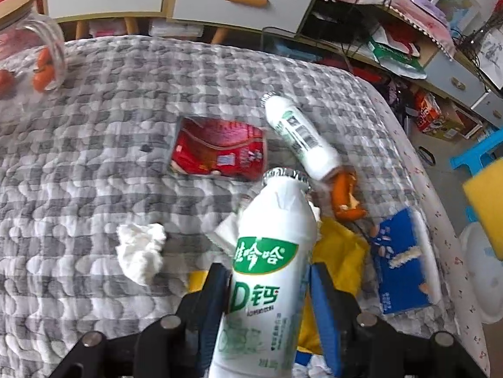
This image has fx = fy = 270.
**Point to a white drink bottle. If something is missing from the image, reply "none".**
(265, 278)

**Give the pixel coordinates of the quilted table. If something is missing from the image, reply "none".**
(61, 200)

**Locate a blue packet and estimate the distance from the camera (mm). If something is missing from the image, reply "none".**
(402, 265), 223 millimeters

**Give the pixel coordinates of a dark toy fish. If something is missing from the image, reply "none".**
none

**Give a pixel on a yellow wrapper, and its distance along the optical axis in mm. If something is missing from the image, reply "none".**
(339, 252), 211 millimeters

